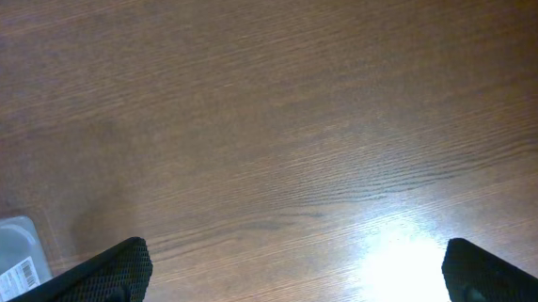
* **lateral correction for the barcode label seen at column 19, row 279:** left
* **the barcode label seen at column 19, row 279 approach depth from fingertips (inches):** 5.5
